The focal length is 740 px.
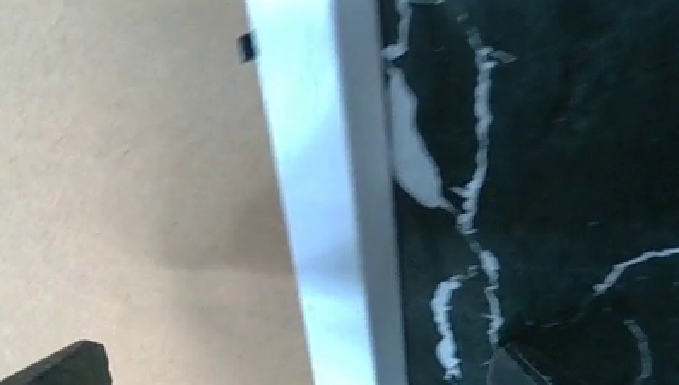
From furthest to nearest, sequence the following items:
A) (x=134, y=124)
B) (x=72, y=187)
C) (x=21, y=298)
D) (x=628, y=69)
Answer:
(x=21, y=298)
(x=72, y=187)
(x=134, y=124)
(x=628, y=69)

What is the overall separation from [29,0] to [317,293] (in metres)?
0.084

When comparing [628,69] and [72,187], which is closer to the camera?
[628,69]

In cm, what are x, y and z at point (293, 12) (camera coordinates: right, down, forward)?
(-0.8, -2.9, 12.5)

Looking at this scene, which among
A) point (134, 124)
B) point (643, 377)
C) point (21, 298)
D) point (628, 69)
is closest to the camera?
point (628, 69)

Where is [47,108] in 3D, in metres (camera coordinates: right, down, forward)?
(-0.066, -0.019, 0.170)

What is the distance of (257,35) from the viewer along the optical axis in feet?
0.428

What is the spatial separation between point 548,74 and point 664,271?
0.039 m

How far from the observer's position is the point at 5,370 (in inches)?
9.73

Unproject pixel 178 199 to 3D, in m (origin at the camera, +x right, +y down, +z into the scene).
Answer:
(-0.035, 0.002, 0.164)

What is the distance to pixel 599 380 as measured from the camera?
14.1 cm

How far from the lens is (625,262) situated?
0.414 ft

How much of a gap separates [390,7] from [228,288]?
0.259 ft

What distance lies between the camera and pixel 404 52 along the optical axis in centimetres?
12.6

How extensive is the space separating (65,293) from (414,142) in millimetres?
121

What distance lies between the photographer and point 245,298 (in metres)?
0.171

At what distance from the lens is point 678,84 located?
109mm

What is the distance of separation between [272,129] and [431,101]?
30mm

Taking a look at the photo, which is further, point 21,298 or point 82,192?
point 21,298

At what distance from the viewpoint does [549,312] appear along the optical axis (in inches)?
5.44

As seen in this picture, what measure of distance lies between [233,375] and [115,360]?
0.044 m

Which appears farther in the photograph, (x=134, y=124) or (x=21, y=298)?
(x=21, y=298)

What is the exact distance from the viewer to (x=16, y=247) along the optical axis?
205 mm
